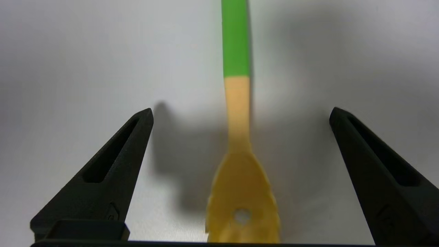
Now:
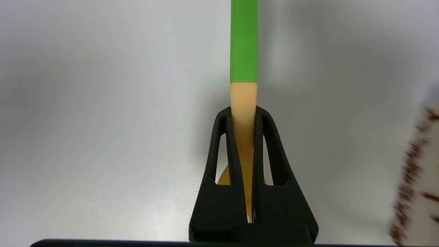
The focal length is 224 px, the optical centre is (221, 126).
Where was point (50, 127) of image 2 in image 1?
[35, 144]
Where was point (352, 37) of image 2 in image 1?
[408, 38]
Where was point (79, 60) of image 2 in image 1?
[76, 63]
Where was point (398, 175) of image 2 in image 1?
out of view
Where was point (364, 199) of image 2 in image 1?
out of view
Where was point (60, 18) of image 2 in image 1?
[58, 14]
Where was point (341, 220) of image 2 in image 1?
out of view
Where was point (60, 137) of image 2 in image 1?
[45, 157]
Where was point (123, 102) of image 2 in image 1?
[126, 114]
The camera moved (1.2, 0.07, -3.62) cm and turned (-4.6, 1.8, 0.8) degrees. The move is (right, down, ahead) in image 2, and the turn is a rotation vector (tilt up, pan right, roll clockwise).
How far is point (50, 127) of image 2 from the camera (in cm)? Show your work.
Match in image 1: (35, 144)
Lens distortion: small
Corrected for the turn = (35, 144) rotated by (4.6, -1.8, -0.8) degrees = (24, 129)
Disparity in x = 24 - 50 = -26 px
Pixels from centre = 24 - 221 = -197 px
Depth = (focal length * move right - pixels from centre * move ahead) / disparity = (224 * 1.2 - (-197) * (-3.62)) / (-26) = (268.8 - 713.14) / (-26) = -444.34 / (-26) = 17.1 cm
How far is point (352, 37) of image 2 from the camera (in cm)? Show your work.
Match in image 1: (408, 38)
Lens distortion: small
Corrected for the turn = (408, 38) rotated by (4.6, -1.8, -0.8) degrees = (401, 16)
Disparity in x = 401 - 352 = 49 px
Pixels from centre = 401 - 221 = 180 px
Depth = (focal length * move right - pixels from centre * move ahead) / disparity = (224 * 1.2 - 180 * (-3.62)) / 49 = (268.8 - (-651.6)) / 49 = 920.4 / 49 = 18.8 cm
